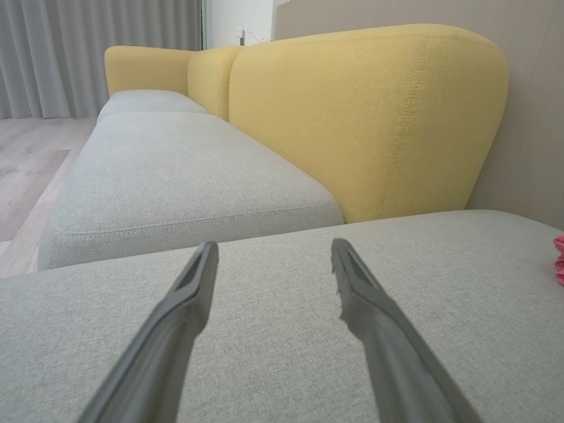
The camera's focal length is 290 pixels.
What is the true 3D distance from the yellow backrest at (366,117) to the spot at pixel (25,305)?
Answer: 59.8 cm.
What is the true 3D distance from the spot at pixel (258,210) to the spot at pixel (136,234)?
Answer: 20.8 cm.
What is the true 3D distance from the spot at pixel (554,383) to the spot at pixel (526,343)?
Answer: 3.5 cm.
